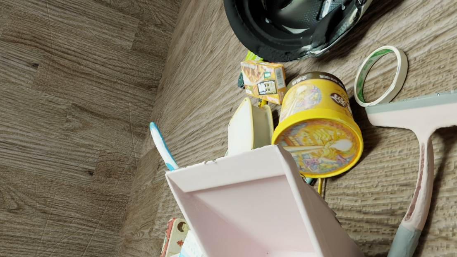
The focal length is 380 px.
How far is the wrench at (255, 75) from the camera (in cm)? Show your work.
Edges: (240, 74), (270, 74)
True size parallel to the image plane ≈ 7.4 cm
Apparent size = 270 − 240 = 30 px
Depth = focal length × true size ÷ apparent size = 380 × 7.4 ÷ 30 = 93.7 cm
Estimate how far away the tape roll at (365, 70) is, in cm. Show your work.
Edges: (381, 46), (381, 104)
True size parallel to the image plane ≈ 7.6 cm
Apparent size = 104 − 46 = 58 px
Depth = focal length × true size ÷ apparent size = 380 × 7.6 ÷ 58 = 49.8 cm
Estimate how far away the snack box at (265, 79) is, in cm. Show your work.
Edges: (242, 78), (285, 78)
True size parallel to the image plane ≈ 9.0 cm
Apparent size = 285 − 242 = 43 px
Depth = focal length × true size ÷ apparent size = 380 × 9.0 ÷ 43 = 79.5 cm
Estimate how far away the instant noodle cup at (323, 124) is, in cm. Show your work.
Edges: (317, 71), (317, 178)
True size parallel to the image plane ≈ 15.1 cm
Apparent size = 178 − 71 = 107 px
Depth = focal length × true size ÷ apparent size = 380 × 15.1 ÷ 107 = 53.6 cm
